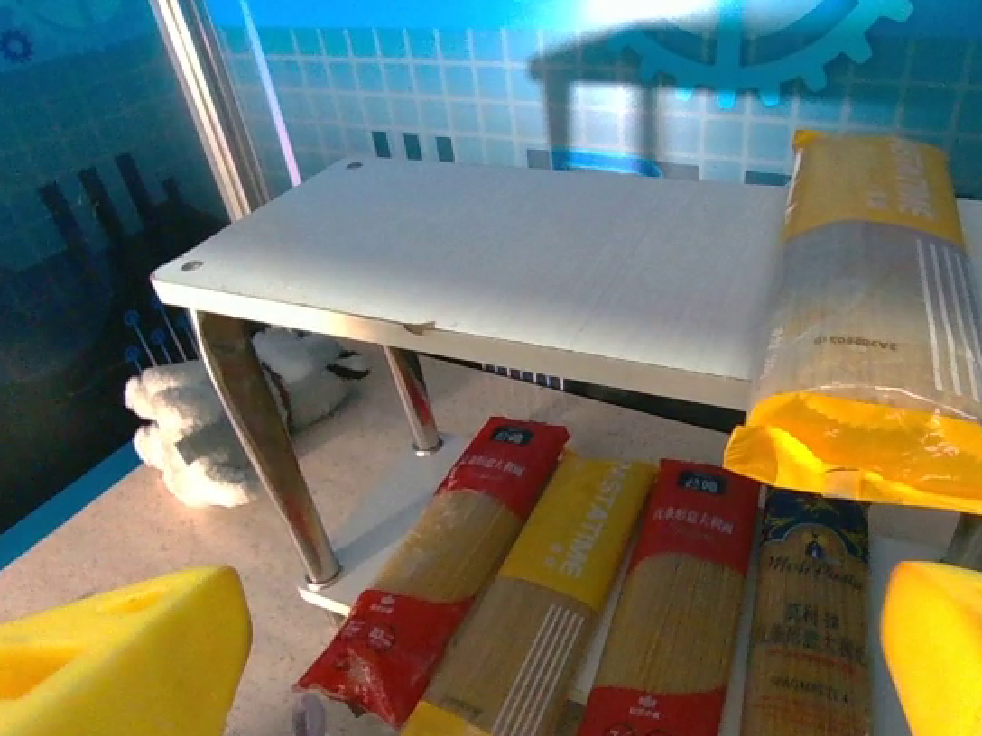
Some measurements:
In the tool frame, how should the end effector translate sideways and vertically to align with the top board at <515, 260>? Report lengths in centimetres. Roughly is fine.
left by 2 cm, then down by 6 cm
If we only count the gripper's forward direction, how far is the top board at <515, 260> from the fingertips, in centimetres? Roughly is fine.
29 cm
